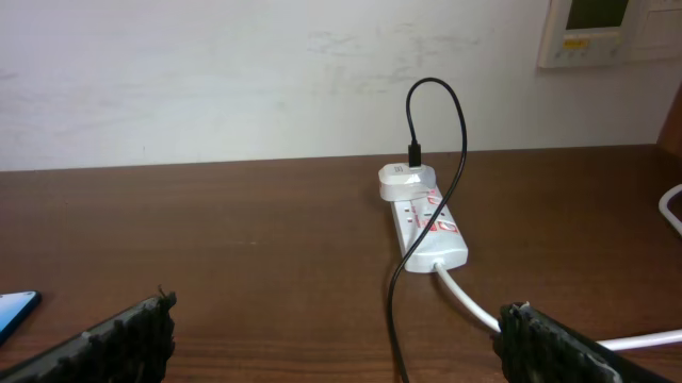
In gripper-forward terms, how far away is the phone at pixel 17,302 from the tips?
Approx. 18.5 centimeters.
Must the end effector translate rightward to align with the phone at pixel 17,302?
No.
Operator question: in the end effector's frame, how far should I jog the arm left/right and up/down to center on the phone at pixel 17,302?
Left 31.4 centimeters, down 16.7 centimeters.
